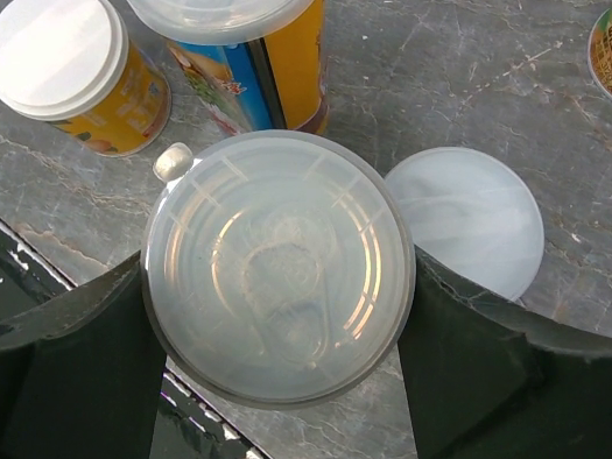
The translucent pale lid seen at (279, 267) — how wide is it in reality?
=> 2.5 inches
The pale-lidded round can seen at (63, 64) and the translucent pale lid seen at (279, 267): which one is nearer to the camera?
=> the translucent pale lid
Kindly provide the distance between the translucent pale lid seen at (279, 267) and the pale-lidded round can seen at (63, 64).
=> 6.1 inches
